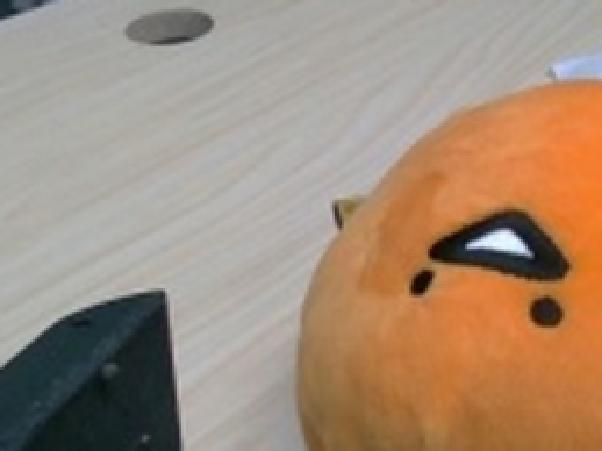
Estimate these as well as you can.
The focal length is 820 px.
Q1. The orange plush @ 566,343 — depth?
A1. ~0.142 m

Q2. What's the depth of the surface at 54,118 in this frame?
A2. ~0.420 m

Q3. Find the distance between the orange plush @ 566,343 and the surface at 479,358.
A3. ~0.016 m

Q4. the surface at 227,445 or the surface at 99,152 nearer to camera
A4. The surface at 227,445

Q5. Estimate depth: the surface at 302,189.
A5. ~0.355 m

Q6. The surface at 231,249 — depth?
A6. ~0.327 m

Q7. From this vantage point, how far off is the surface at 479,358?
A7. ~0.144 m

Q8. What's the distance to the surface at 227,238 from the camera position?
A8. ~0.333 m

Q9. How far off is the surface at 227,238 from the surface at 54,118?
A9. ~0.135 m

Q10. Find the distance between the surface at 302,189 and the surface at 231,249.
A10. ~0.047 m

